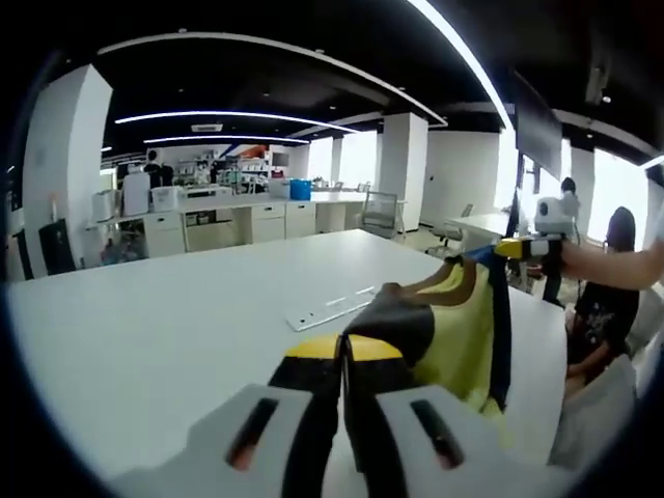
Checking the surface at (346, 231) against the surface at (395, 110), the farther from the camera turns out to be the surface at (395, 110).
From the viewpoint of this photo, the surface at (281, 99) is 3.64m away.
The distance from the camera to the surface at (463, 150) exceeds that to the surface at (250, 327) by 3.74m.
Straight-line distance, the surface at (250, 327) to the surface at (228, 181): 5.62m.
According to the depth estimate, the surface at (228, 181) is 5.00m from the camera.
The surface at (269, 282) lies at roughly 0.63m from the camera.
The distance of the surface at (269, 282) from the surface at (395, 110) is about 4.69m.
